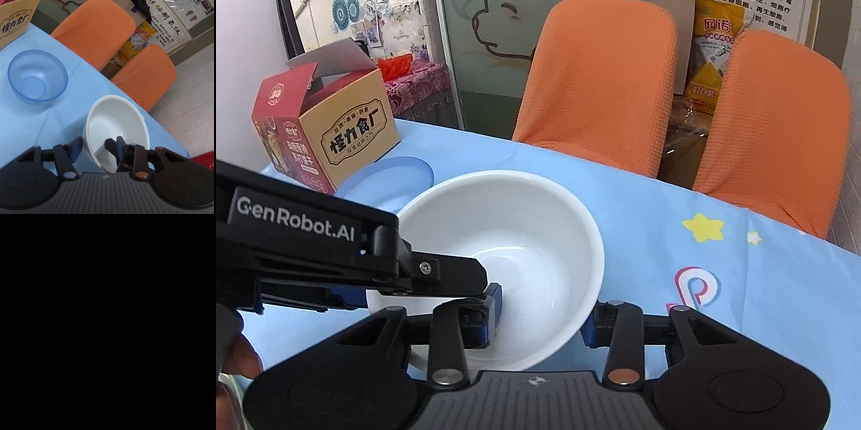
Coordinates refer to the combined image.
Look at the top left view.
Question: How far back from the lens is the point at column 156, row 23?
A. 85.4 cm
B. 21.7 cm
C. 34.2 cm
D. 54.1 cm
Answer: A

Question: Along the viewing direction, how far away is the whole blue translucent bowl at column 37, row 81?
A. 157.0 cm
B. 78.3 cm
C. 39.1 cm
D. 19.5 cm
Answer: D

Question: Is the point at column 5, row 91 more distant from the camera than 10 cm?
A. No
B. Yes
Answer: B

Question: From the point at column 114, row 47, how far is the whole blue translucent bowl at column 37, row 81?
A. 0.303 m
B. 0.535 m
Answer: B

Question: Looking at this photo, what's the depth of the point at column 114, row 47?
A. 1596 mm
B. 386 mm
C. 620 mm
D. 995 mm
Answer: C

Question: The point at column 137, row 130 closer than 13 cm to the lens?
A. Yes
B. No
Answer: B

